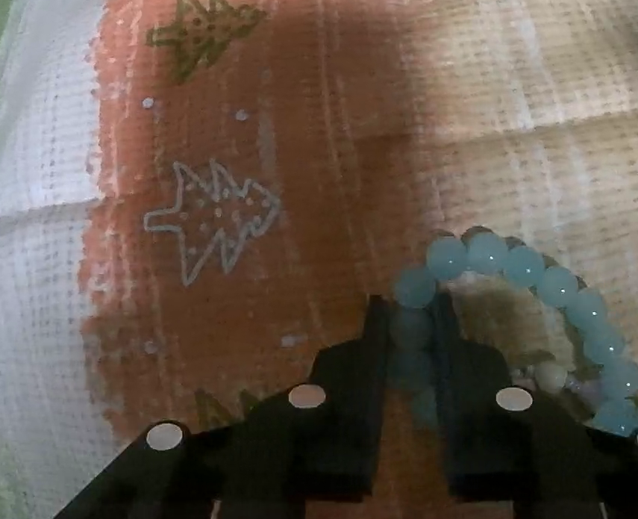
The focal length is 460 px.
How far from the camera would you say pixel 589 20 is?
121 millimetres

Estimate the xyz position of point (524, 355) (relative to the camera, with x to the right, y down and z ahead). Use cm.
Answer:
(5.3, 2.7, 11.1)

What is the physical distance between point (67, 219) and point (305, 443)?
106 mm

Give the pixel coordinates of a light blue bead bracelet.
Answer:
(549, 287)

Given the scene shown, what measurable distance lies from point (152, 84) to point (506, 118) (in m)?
0.113

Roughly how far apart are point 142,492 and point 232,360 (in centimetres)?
5.7

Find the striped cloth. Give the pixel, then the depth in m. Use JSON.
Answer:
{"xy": [476, 7], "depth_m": 0.128}

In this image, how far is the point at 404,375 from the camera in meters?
0.113

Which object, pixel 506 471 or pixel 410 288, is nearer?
pixel 506 471

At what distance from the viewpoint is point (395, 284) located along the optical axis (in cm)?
11.8

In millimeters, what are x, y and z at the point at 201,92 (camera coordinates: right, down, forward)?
(-38, -51, 135)

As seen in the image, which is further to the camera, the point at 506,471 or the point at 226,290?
the point at 226,290

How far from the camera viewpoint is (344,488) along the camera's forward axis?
6.9cm

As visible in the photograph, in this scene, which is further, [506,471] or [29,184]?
[29,184]

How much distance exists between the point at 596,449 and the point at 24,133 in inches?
7.59

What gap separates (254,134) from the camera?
0.427 feet

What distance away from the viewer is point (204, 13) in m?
0.140

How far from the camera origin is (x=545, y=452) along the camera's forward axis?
63 millimetres

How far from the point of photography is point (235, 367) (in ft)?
0.390
